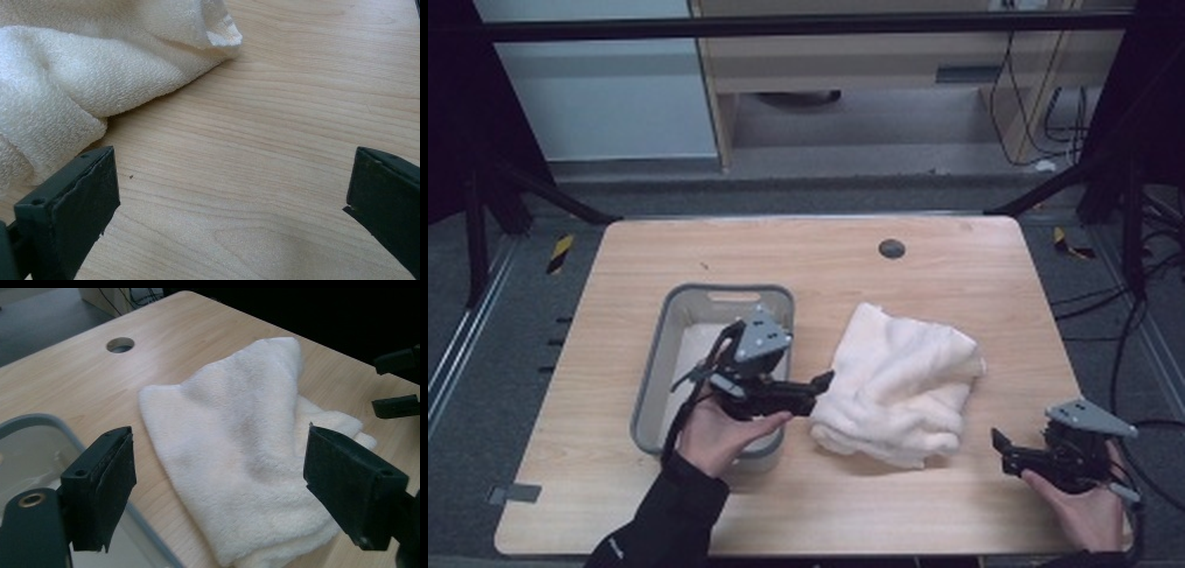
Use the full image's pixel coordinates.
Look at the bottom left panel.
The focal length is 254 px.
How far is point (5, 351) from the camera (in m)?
1.451
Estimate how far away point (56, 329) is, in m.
1.600
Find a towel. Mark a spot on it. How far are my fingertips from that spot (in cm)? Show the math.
Where the fingertips would meet: pixel (215, 444), depth ≈ 11.4 cm
Towel: pixel (238, 446), depth ≈ 26.6 cm
Forward = object depth − fingertip depth = 26.6 − 11.4 = 15.2 cm
Right of the fingertips ≈ 3.7 cm
Down from the fingertips ≈ 1.1 cm
Straight-line distance = √(forward² + right² + down²) = √(15.2² + 3.7² + 1.1²) = 15.7 cm
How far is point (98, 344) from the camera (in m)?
0.441
